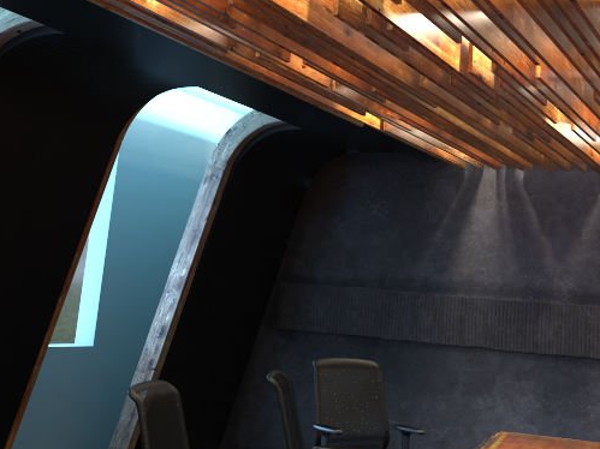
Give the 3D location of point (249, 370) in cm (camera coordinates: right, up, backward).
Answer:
(-49, -141, -1091)

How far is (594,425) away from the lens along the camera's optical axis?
9.44 m

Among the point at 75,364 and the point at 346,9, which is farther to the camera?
the point at 75,364

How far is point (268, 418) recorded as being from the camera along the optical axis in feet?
35.3

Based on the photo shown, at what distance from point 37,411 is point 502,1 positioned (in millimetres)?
6156

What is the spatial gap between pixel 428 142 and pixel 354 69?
8.64 ft

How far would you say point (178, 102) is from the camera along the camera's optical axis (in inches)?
425

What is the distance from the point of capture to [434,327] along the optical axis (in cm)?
1011

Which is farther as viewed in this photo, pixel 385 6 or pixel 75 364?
pixel 75 364

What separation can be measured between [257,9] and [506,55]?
4.53 feet

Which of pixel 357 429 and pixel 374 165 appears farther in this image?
pixel 374 165

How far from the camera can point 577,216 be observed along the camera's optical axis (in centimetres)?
963

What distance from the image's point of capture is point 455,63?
5.68 m

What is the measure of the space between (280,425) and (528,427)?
2428 mm

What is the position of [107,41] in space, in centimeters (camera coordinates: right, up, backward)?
(-116, 110, -632)

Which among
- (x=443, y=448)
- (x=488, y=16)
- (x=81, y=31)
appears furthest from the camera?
(x=443, y=448)

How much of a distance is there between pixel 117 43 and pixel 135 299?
440 cm

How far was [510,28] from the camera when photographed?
15.4ft

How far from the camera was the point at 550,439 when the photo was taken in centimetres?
745

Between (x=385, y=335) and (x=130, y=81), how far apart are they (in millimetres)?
4100

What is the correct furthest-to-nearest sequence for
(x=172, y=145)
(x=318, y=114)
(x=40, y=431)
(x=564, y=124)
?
(x=172, y=145), (x=40, y=431), (x=318, y=114), (x=564, y=124)

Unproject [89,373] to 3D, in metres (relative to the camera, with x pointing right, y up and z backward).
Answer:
(-1.85, -1.28, -9.82)

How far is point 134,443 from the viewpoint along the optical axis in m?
9.54
